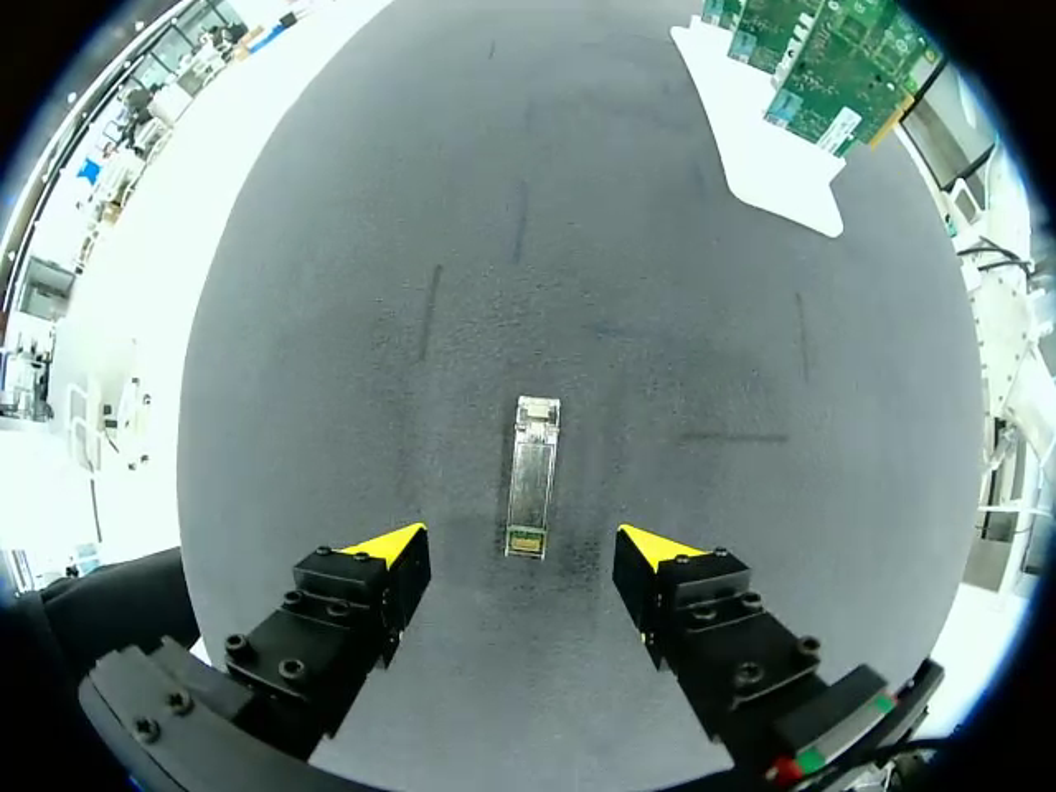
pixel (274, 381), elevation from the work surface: 0.0 centimetres
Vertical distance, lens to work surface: 12.4 centimetres
